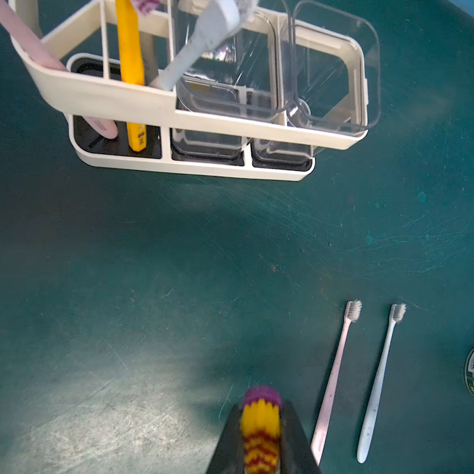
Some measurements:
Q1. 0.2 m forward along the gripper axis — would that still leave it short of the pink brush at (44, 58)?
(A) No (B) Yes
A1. A

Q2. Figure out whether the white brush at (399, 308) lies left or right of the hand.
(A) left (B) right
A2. B

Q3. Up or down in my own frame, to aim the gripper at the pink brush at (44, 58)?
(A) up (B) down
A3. A

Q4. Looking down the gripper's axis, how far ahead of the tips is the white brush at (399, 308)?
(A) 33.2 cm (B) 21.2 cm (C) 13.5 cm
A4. B

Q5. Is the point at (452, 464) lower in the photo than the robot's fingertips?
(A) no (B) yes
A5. B

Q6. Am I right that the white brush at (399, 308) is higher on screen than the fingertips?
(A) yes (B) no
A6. A

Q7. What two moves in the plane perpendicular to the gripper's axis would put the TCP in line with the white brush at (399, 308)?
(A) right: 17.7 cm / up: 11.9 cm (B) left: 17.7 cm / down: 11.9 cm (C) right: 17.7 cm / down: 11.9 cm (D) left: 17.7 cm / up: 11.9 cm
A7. C

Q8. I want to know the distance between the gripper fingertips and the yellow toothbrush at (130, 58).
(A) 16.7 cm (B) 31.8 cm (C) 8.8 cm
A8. A

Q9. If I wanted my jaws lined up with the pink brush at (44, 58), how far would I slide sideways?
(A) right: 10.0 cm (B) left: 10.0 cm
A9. B

